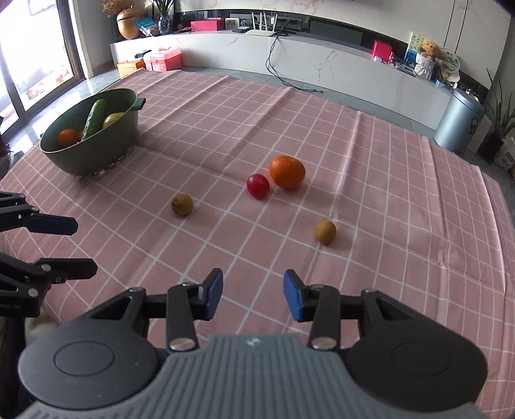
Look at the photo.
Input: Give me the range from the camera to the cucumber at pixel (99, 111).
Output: Its depth is about 33.9 cm.
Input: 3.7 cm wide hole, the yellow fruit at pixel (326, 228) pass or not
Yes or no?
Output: yes
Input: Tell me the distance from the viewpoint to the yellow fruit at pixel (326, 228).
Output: It's about 26.2 cm away.
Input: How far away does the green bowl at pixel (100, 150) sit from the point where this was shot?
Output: 29.6 cm or so.
